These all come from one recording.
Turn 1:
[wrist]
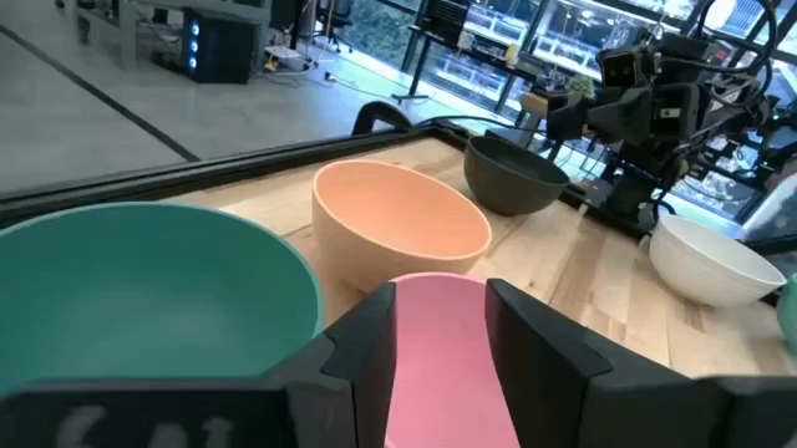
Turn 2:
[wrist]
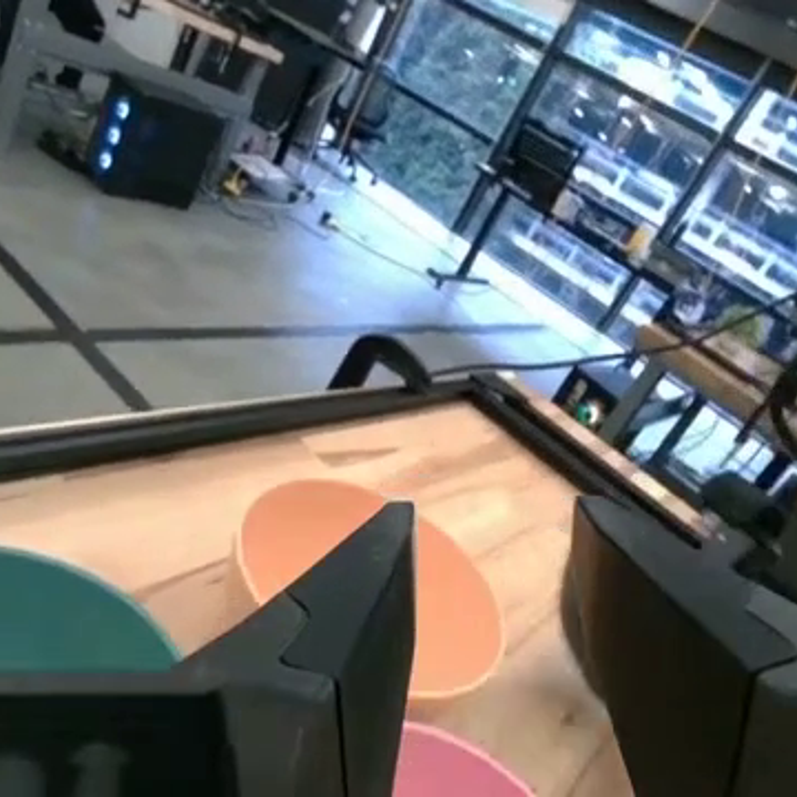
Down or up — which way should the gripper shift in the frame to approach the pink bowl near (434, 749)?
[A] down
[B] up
[A] down
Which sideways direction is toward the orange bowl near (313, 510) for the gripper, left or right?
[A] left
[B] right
[A] left
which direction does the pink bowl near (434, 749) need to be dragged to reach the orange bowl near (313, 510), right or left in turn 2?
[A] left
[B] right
[A] left
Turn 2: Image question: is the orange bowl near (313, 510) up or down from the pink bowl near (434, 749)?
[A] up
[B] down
[A] up
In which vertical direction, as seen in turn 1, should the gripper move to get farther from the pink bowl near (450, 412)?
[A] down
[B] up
[B] up
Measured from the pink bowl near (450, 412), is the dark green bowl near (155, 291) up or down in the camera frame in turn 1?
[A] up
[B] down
[A] up
